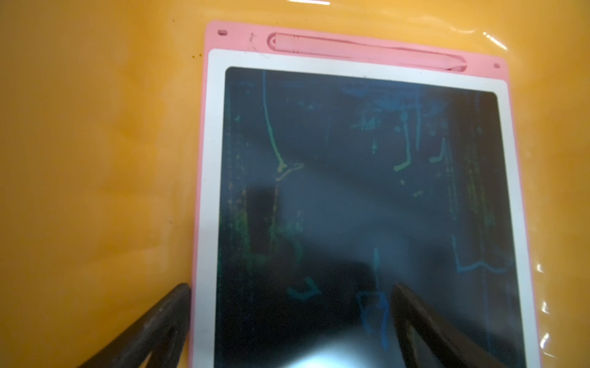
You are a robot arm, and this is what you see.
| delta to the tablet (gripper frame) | 3 centimeters to the right, 4 centimeters up and 3 centimeters forward |
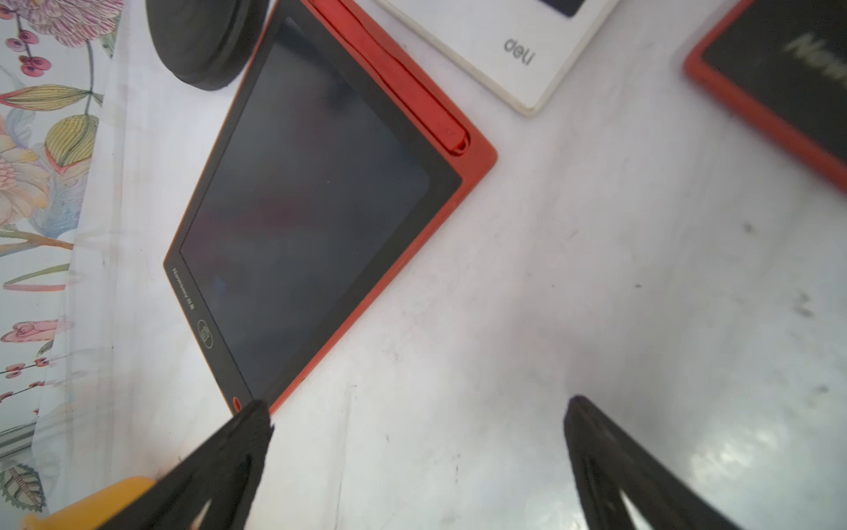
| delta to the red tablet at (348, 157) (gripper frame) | 3 centimeters to the left, 6 centimeters up and 8 centimeters forward |
